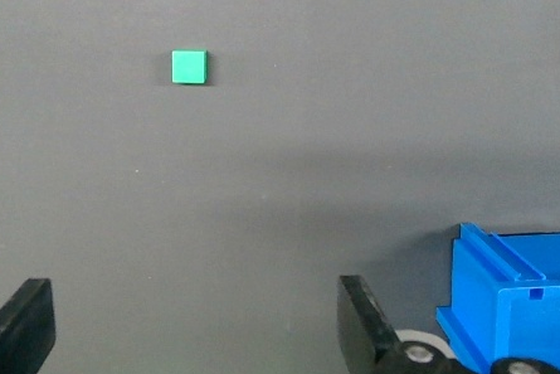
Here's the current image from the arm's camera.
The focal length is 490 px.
**Question:** Where do I need to move, side to side and up and down, to be pointing at the green cube?
**Answer:** Left by 3.4 centimetres, up by 9.7 centimetres.

**Question:** How far does the hand need to go straight ahead to be even with the green cube?
**Answer:** ~40.1 centimetres.

